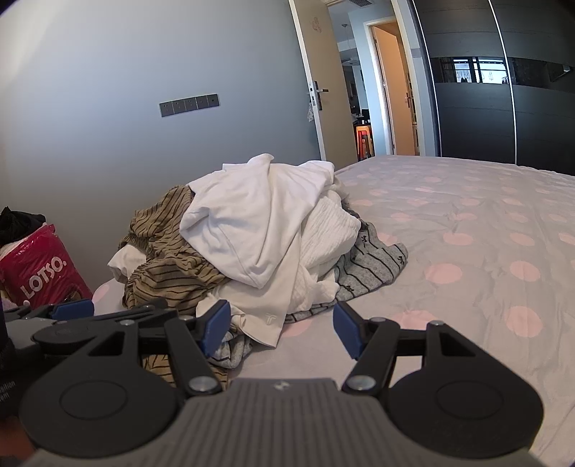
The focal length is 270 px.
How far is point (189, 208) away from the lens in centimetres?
43.2

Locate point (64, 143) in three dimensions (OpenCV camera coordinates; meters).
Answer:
(-1.190, -0.540, 1.047)

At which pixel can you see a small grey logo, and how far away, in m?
[269,318], 0.380 m

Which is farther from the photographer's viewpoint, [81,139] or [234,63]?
[234,63]

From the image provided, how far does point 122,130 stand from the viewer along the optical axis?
1.27 meters

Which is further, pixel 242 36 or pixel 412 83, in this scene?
pixel 412 83

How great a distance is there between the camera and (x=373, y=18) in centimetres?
253.9

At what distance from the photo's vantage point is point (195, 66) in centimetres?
144.3

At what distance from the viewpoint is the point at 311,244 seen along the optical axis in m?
0.45

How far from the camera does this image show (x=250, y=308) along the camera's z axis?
1.236 ft

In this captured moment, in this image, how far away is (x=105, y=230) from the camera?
4.323ft

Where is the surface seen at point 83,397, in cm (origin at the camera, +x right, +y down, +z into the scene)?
(-4.6, 3.6, 4.2)

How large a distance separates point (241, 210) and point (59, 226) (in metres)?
1.35

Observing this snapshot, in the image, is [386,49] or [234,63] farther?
[386,49]

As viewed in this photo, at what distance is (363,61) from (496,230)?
11.656 feet

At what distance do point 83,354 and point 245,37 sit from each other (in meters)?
2.20

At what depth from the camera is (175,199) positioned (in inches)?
20.46

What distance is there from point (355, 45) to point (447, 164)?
11.437ft
